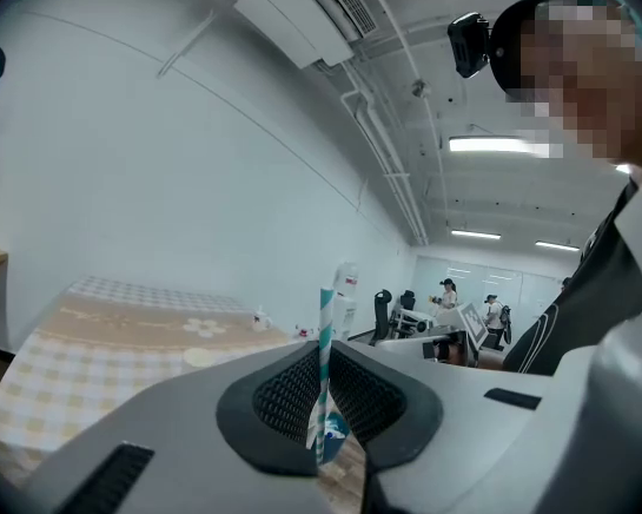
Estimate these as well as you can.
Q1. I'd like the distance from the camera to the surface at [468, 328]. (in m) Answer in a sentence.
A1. The surface at [468, 328] sits about 0.184 m away.

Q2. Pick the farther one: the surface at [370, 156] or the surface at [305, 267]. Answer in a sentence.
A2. The surface at [370, 156] lies farther out.

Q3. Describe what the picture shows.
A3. A gripper with dark textured pads holds a teal-and-white striped straw near a table with a checked cloth, in a white room with a person close by on the right and other people in the background.

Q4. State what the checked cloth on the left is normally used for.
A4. It is normally used to cover and protect a table.

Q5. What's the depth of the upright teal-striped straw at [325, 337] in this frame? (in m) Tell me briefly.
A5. Around 0.098 m.

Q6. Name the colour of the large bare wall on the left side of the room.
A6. White

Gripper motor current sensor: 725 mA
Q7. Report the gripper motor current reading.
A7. 725 mA

